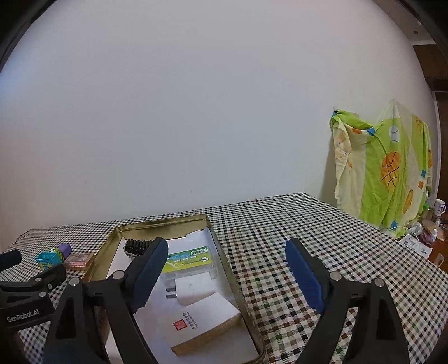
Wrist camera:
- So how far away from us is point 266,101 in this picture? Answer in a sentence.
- Point 266,101 appears at a camera distance of 43.7 cm.
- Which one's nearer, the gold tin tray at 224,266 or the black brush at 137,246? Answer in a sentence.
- The gold tin tray at 224,266 and the black brush at 137,246 differ in depth, and the closer of them is the gold tin tray.
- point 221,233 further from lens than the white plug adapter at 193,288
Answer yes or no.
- yes
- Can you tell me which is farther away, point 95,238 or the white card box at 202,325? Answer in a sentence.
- Ranking point 95,238 and the white card box at 202,325 by depth, the farther comes out as point 95,238.
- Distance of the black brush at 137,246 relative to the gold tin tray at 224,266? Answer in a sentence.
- The real-world distance between the gold tin tray at 224,266 and the black brush at 137,246 is approximately 13.8 cm.
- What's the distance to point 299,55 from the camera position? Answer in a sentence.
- Measured from the camera, point 299,55 is 39.9 cm away.
